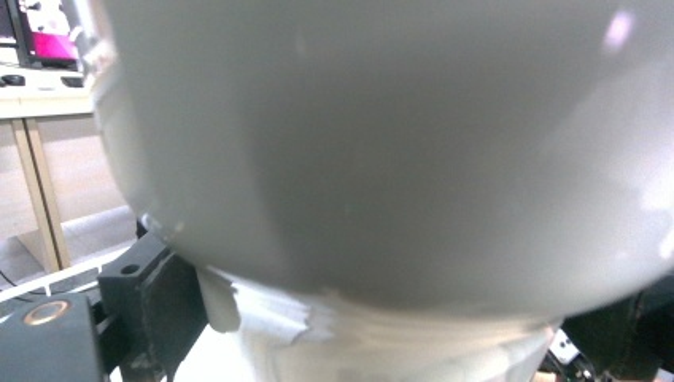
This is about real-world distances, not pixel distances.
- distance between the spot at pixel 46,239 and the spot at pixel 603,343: 1.7 m
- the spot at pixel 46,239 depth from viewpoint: 1.3 m
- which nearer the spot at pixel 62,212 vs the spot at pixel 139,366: the spot at pixel 139,366
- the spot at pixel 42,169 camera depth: 1.2 m
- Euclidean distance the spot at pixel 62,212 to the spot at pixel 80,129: 0.3 m
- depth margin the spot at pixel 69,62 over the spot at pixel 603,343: 1.4 m
